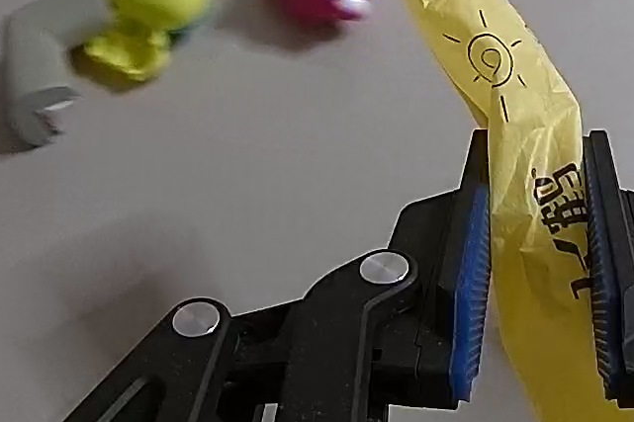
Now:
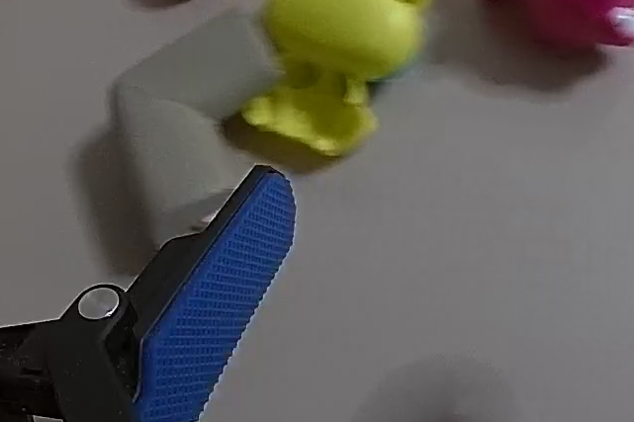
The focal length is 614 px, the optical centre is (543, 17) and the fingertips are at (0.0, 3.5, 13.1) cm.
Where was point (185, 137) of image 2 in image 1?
[44, 55]
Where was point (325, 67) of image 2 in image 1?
[144, 22]
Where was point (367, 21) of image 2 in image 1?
out of view
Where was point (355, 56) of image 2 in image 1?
[157, 12]
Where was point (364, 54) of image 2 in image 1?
[163, 11]
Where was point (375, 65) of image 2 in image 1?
[170, 19]
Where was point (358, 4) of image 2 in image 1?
out of view
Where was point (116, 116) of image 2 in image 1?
[5, 45]
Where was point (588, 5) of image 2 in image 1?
out of view
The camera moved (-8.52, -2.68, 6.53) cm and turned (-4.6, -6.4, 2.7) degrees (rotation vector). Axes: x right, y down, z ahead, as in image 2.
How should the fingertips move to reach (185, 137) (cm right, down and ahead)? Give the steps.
Match in image 1: (44, 55)
Lens distortion: significant, but it mostly cancels in the depth
Corrected for the turn = (44, 55) rotated by (4.6, 6.4, -2.7) degrees = (151, 25)
Disparity in y = 25 - 137 = -112 px
Pixels from centre = 25 - 17 = 8 px
Depth = (focal length * move down - pixels from centre * move ahead) / disparity = (614 * (-2.68) - 8 * 6.53) / (-112) = (-1645.52 - 52.24) / (-112) = -1697.76 / (-112) = 15.2 cm
Right of the camera ~ -10.3 cm
Down from the camera ~ 3.5 cm
From the fingertips = (right, down, depth) - fingertips = (-10.3, 3.5, 15.2) - (0.0, 3.5, 13.1) = (-10.3, 0.0, 2.1) cm
Between the fingers? no
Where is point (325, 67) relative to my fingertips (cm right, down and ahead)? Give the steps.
Match in image 1: (144, 22)
Lens distortion: too large to triangulate
Estimated depth ~ 18.9 cm
Right of the camera ~ -7.0 cm
Down from the camera ~ 1.6 cm
From the fingertips = (right, down, depth) - fingertips = (-7.0, 1.6, 18.9) - (0.0, 3.5, 13.1) = (-7.0, -1.9, 5.8) cm
Between the fingers? no
